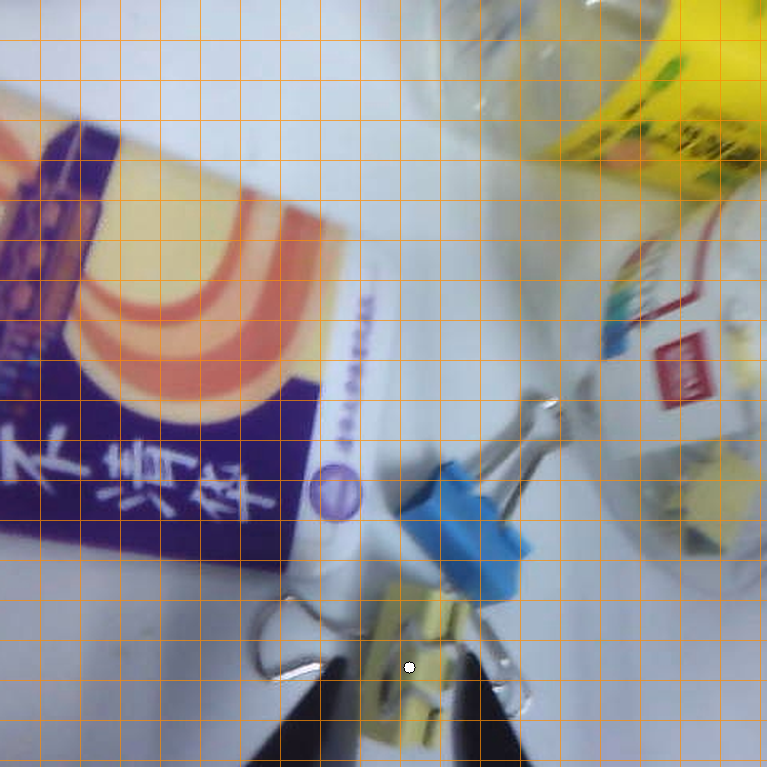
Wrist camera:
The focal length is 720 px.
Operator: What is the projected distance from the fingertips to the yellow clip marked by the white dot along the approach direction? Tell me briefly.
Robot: Something like 17 millimetres.
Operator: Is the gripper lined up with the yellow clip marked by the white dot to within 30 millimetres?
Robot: Yes
